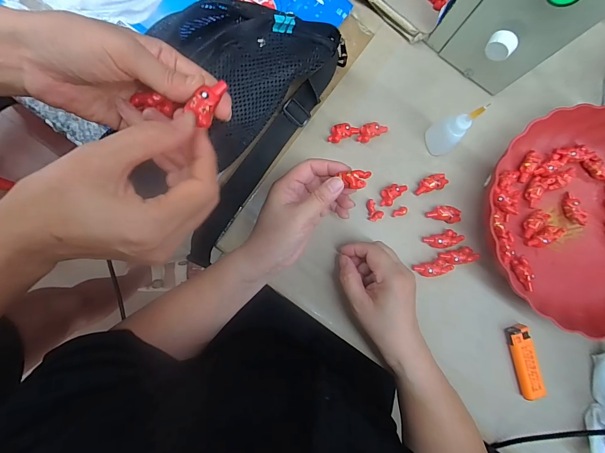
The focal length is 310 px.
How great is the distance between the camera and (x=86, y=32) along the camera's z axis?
0.19 meters

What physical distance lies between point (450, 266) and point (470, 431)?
17.2 centimetres

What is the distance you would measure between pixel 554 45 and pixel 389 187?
0.20m

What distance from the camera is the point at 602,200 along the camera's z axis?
1.238 ft

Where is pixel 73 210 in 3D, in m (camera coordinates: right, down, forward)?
(-0.119, -0.008, 0.164)

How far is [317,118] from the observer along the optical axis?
365 millimetres

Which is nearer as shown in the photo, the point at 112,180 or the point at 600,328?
the point at 112,180

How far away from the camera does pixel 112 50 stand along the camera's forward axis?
0.628 ft

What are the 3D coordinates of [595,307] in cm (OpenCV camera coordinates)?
(33.3, 9.2, 35.7)

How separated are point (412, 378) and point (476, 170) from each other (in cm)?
25.2

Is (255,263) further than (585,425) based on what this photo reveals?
No

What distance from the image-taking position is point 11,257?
17.1 cm

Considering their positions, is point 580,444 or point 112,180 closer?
point 112,180

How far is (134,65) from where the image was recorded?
0.651 feet

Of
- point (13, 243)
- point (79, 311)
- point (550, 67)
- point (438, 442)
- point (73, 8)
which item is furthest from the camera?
point (79, 311)

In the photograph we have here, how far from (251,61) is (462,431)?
421 millimetres

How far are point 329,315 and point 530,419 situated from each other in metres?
0.25

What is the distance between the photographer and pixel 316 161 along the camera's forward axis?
1.010 ft

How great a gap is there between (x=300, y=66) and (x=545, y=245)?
34.1cm

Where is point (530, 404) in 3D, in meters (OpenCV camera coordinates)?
(0.257, 0.200, 0.354)

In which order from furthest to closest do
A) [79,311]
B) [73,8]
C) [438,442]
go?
[79,311], [73,8], [438,442]

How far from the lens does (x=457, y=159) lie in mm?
389

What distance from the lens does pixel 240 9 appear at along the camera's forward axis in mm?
275
